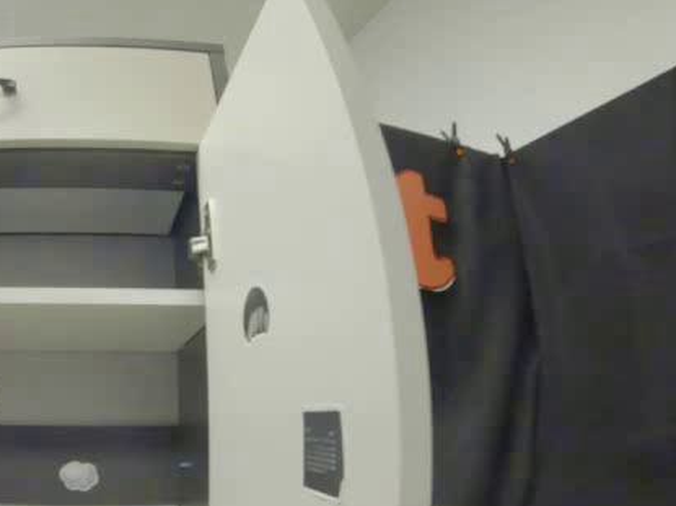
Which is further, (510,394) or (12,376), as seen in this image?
(510,394)

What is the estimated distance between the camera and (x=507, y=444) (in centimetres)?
93.9

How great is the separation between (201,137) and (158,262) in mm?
279

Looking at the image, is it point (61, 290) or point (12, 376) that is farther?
point (12, 376)

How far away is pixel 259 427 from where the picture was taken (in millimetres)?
297

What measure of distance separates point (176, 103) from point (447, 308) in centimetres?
68.6

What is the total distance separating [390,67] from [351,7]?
51.0 cm

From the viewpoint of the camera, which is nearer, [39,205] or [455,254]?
[39,205]

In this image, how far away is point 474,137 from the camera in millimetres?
1481

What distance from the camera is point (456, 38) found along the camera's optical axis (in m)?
1.874

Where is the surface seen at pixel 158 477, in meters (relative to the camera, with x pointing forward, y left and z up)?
(0.585, 0.217, -0.329)

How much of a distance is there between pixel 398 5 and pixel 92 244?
7.182 ft

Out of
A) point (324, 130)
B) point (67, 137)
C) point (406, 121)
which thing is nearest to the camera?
point (324, 130)

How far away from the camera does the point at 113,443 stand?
1.881 ft

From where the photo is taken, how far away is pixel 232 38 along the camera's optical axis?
228.4 centimetres

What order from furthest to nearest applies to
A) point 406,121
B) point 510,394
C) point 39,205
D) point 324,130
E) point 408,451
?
1. point 406,121
2. point 510,394
3. point 39,205
4. point 324,130
5. point 408,451

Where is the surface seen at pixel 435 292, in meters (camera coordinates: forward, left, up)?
(0.994, -0.189, -0.076)

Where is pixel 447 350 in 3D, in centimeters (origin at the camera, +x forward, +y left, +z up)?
(95.3, -21.1, -19.1)

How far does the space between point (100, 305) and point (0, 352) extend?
0.325 meters

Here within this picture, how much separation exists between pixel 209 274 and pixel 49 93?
0.817 feet

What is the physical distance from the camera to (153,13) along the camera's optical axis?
200.8cm

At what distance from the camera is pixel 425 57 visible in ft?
6.589

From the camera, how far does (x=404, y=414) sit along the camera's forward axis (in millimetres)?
176
